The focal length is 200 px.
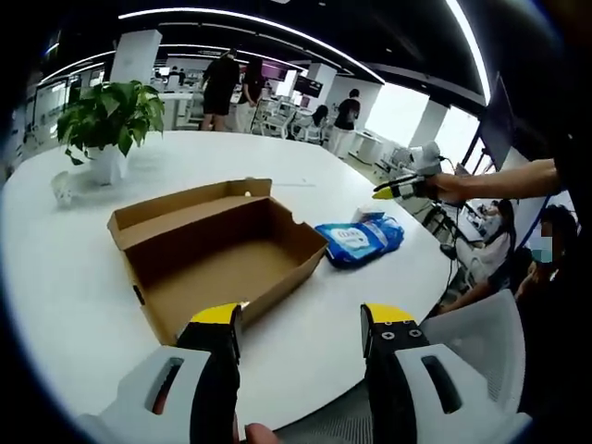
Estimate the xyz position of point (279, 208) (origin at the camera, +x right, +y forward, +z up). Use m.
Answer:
(-0.045, 0.369, 0.023)

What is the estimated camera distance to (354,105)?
3.224 m

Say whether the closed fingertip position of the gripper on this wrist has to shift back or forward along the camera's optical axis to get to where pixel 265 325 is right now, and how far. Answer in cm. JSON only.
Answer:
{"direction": "forward", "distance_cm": 13.8}

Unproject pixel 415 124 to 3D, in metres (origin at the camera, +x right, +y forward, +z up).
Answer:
(2.978, 4.104, 2.555)

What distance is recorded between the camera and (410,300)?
39.1cm

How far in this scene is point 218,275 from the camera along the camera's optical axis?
0.984 feet

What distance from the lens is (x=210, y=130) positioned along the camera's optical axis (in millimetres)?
2436

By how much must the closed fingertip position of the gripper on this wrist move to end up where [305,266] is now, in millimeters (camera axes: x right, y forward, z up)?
(6, 169, -20)

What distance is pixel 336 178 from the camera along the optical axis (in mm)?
864

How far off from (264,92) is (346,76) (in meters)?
4.448

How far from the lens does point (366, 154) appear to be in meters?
4.508

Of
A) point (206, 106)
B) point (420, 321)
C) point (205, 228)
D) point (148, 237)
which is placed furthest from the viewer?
point (206, 106)

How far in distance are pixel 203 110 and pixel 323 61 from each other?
195.95 inches

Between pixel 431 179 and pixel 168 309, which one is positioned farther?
pixel 431 179

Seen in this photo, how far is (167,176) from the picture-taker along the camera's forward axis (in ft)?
1.553

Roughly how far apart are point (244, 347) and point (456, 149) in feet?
17.343

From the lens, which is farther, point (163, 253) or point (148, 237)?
point (163, 253)

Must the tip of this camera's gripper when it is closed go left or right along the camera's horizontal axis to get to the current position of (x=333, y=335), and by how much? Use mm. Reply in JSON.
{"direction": "right", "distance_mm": 52}

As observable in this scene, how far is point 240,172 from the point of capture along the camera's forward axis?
626 millimetres

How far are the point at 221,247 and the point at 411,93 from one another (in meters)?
5.979

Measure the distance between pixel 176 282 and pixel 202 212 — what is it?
0.132 meters

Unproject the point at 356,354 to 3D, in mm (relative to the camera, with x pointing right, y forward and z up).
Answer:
(87, 257, -220)

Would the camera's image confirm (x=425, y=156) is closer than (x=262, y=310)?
No

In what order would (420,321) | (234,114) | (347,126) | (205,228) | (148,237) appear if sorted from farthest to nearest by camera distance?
(347,126)
(234,114)
(420,321)
(205,228)
(148,237)

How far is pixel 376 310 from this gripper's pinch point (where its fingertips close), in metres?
0.052

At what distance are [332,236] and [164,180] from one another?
489 mm

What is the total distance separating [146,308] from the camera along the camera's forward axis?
5.68 inches
